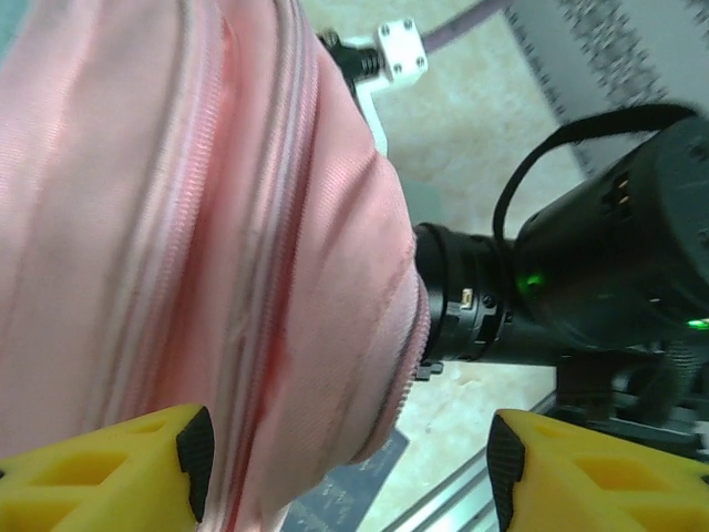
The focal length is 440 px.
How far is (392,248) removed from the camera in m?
0.11

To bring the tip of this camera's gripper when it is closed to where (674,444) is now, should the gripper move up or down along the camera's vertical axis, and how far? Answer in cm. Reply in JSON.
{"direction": "down", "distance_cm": 4.2}

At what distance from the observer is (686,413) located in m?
0.18

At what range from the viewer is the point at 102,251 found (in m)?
0.10

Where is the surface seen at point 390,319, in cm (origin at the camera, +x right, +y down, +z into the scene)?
(1.0, 1.2, 10.6)

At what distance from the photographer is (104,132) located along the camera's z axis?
104 mm

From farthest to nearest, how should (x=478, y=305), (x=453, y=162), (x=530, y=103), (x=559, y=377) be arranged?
(x=530, y=103), (x=453, y=162), (x=559, y=377), (x=478, y=305)

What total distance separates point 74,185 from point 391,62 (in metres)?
0.12

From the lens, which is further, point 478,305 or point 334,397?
point 478,305

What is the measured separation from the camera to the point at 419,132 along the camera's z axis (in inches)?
20.62

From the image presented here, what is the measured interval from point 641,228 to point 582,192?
26 mm

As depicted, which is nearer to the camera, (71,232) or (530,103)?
(71,232)

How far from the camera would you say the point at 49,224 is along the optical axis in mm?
103

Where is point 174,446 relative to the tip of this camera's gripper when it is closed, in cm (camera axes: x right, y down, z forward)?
(-3.1, -0.3, -1.8)

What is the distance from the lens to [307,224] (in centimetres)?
10.8

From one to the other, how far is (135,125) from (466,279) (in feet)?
0.39

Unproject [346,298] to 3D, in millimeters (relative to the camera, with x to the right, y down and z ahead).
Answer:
(0, 7, 106)

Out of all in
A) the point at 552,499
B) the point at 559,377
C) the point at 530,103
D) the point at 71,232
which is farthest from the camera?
the point at 530,103

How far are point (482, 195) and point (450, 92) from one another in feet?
0.48

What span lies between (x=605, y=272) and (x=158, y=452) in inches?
4.72

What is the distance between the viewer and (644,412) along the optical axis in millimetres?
182

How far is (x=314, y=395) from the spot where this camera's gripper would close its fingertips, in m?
0.01

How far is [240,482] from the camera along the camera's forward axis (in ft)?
0.38

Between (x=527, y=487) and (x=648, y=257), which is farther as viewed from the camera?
(x=648, y=257)

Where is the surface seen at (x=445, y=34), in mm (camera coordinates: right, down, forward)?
(38, -90, 166)

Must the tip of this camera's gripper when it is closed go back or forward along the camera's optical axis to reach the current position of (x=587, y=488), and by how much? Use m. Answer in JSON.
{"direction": "back", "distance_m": 0.033}
